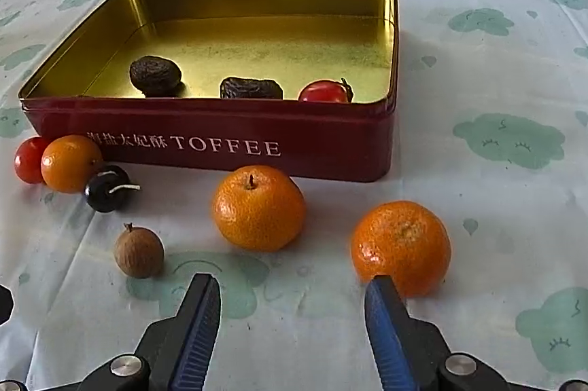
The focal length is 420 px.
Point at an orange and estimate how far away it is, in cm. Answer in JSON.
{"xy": [401, 248], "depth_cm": 15.7}
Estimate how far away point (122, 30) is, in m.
0.34
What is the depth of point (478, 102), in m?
0.25
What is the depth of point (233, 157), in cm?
22.2
